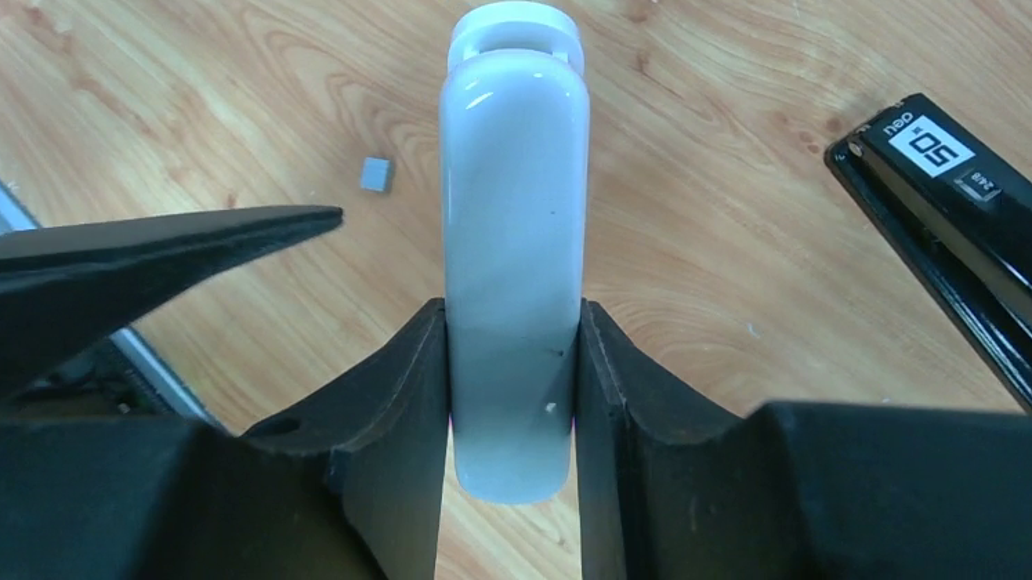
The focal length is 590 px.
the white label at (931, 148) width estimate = 0.7 in.
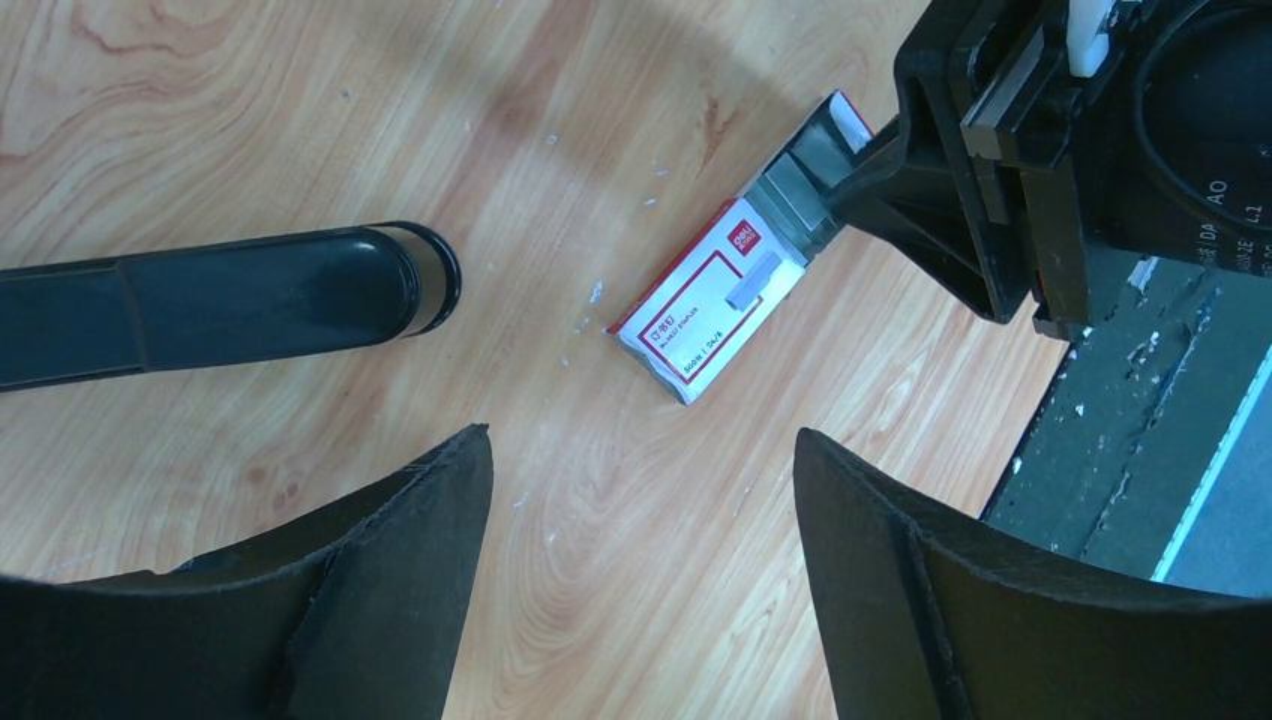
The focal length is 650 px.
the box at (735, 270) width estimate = 1.6 in.
